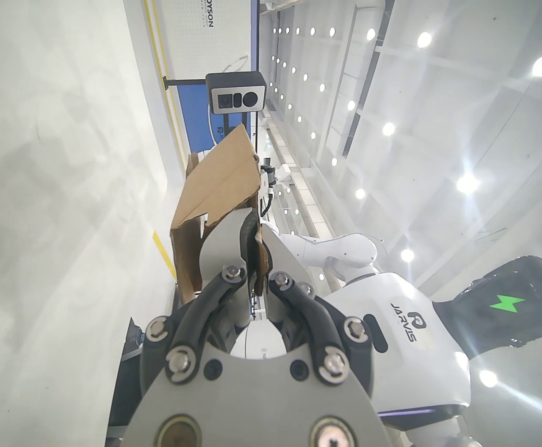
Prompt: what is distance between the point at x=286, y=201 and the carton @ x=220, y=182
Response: Looks like 6.98 m.

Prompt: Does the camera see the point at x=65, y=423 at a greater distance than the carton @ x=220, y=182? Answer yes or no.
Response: Yes.

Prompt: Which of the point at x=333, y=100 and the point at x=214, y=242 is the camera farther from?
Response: It would be the point at x=333, y=100.

